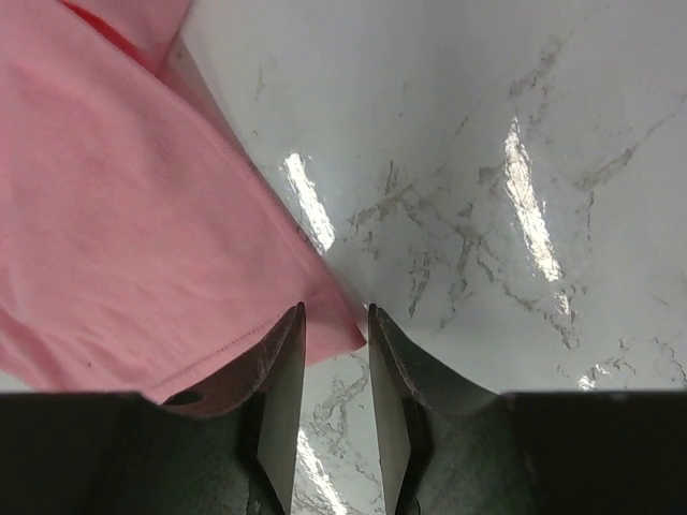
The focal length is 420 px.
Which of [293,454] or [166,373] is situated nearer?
[293,454]

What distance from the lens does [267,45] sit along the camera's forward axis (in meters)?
0.123

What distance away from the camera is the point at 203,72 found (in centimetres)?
13.1

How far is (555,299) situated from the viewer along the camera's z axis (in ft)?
0.438

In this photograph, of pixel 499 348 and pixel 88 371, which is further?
pixel 88 371

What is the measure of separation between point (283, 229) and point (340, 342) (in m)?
0.048

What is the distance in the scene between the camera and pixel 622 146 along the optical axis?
0.112 meters

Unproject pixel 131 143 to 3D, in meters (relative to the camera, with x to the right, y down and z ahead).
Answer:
(-0.074, -0.041, 0.147)

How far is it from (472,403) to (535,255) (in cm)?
7.6

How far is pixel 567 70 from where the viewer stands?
0.356 ft

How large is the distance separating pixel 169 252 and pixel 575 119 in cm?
14.3

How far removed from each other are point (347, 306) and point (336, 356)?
0.077 ft

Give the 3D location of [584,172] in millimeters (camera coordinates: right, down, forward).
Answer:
(68, -24, 117)

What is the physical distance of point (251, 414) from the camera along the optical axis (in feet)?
0.210

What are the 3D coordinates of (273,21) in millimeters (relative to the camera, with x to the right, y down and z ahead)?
(-20, -69, 121)

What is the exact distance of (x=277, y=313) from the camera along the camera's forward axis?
6.31 inches

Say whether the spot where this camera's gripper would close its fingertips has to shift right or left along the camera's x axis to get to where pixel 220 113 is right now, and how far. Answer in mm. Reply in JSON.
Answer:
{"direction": "left", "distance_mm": 37}

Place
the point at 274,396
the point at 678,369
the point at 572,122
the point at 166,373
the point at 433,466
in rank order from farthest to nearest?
the point at 166,373 → the point at 678,369 → the point at 572,122 → the point at 274,396 → the point at 433,466

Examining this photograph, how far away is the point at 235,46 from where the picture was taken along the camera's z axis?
12.6cm

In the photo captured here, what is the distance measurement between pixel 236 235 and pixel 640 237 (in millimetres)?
128

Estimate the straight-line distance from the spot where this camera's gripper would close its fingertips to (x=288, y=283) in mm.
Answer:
22

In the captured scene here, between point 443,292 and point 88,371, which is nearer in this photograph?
point 443,292

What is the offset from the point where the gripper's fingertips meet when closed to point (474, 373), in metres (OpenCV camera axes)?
(0.050, 0.021, 0.003)

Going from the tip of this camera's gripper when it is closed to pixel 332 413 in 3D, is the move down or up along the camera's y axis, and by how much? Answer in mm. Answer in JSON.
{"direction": "down", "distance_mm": 44}

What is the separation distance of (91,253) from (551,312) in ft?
0.575

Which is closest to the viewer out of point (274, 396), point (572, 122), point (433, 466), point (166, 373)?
point (433, 466)

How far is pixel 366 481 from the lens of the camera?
0.613 feet
